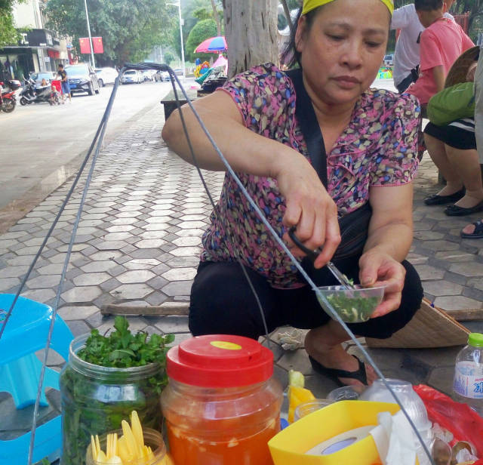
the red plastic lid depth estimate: 3.1 feet.
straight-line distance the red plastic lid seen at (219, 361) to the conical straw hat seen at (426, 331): 2.7 feet.
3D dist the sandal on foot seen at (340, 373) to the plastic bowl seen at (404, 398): 1.8 feet.
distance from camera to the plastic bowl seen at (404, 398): 3.4 feet.
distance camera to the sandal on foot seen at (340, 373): 5.1 feet.
